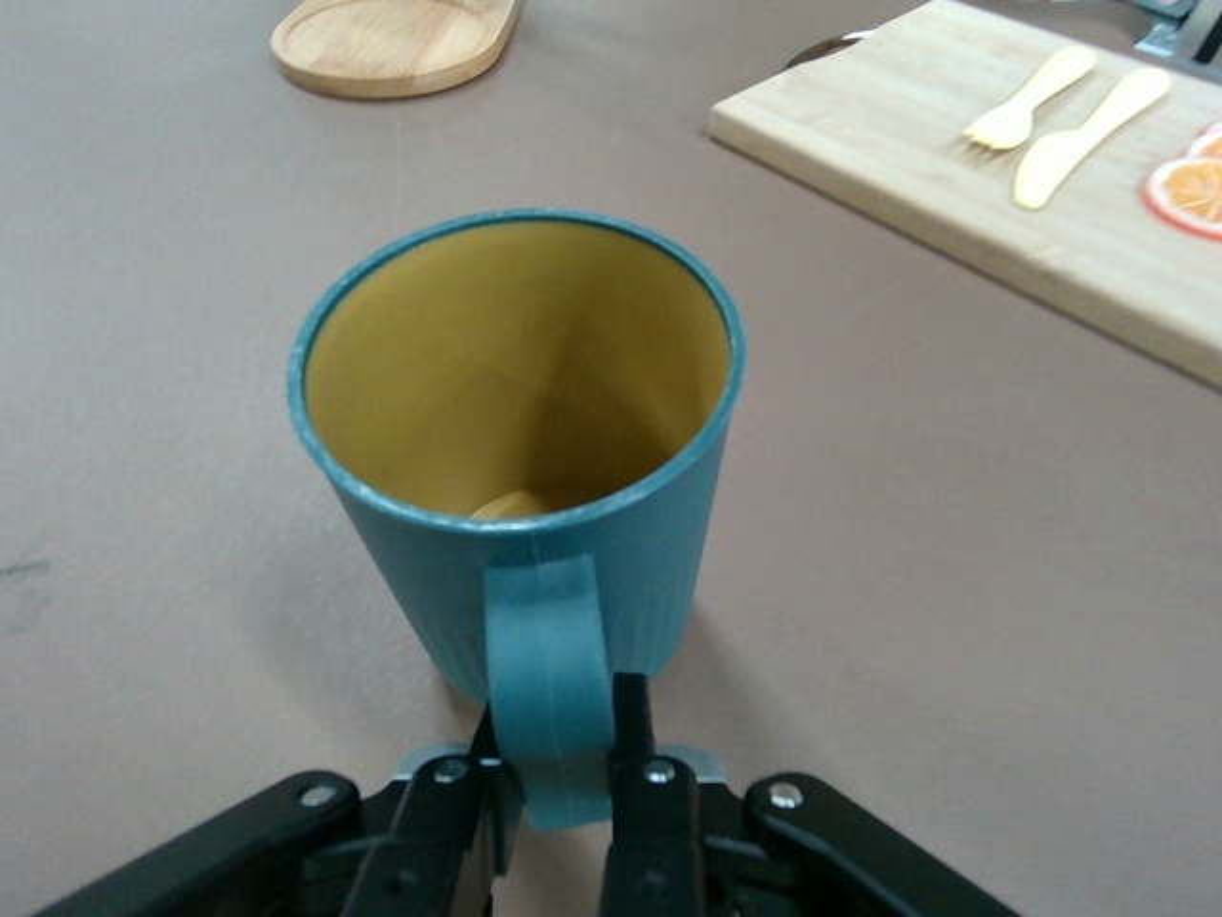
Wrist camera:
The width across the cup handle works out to 19 millimeters.
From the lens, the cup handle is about 113 millimeters away.
